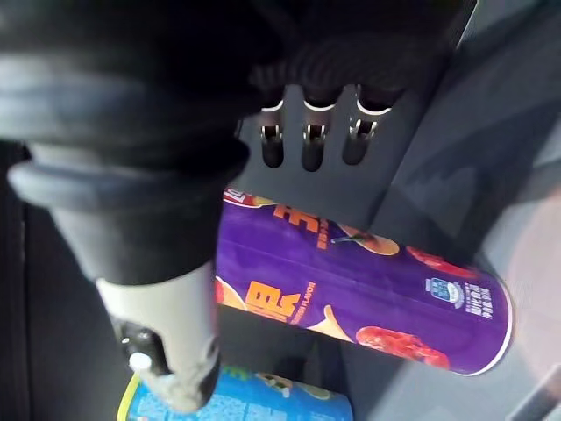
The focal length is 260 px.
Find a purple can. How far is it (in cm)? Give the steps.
Position in the image: (293, 267)
Edges: (345, 339), (376, 236)
Size in the image = sqrt((376 - 345)**2 + (339 - 236)**2) = 108 px
Real size ~ 5.6 cm
Distance from the camera = focal length * real size / size in the image = 260 * 5.6 / 108 = 13.5 cm
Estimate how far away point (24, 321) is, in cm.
35.2
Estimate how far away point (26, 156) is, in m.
0.294
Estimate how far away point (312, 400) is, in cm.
23.6
